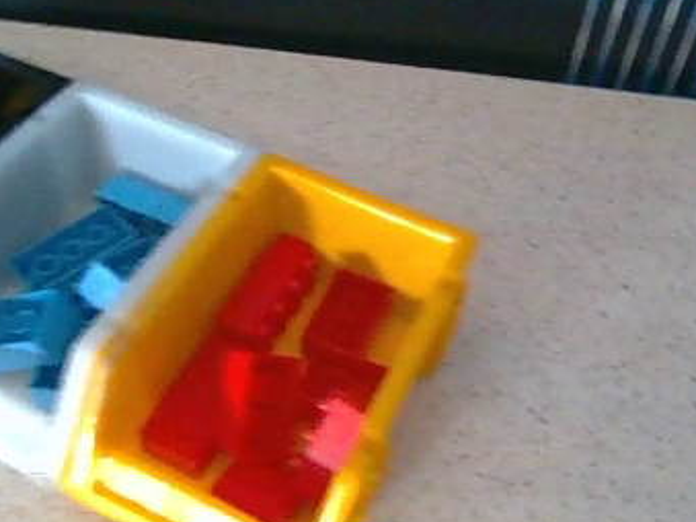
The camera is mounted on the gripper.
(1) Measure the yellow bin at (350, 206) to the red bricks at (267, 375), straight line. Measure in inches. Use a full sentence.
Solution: The Euclidean distance from the yellow bin at (350, 206) to the red bricks at (267, 375) measures 3.6in.
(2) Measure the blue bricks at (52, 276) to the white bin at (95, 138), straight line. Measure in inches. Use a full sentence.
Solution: The Euclidean distance from the blue bricks at (52, 276) to the white bin at (95, 138) measures 3.3in.
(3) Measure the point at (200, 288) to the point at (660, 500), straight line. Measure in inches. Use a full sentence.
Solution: The Euclidean distance from the point at (200, 288) to the point at (660, 500) measures 9.5in.
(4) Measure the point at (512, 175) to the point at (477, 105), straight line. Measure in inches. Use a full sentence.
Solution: The Euclidean distance from the point at (512, 175) to the point at (477, 105) measures 2.8in.
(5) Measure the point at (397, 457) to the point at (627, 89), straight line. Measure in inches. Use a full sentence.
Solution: The Euclidean distance from the point at (397, 457) to the point at (627, 89) measures 14.0in.
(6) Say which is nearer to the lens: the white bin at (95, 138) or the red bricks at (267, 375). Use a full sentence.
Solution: Comparing the white bin at (95, 138) with the red bricks at (267, 375), the nearer to the camera is the red bricks.
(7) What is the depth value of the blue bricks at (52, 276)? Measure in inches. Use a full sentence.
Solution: The camera's distance to the blue bricks at (52, 276) comes out to 16.8in.
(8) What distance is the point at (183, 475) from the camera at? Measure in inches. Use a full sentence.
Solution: The estimated depth of the point at (183, 475) from the camera is 14.8in.
